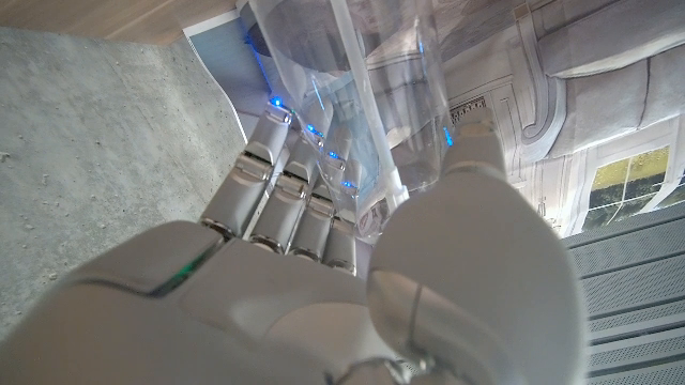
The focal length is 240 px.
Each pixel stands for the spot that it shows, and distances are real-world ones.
Between the spot at column 456, row 65 and the spot at column 613, row 167, the distance is 46 cm.
From the viewpoint of this photo, the spot at column 613, row 167 is 59 cm away.
The range from the camera to the spot at column 456, row 65 is 57 cm.
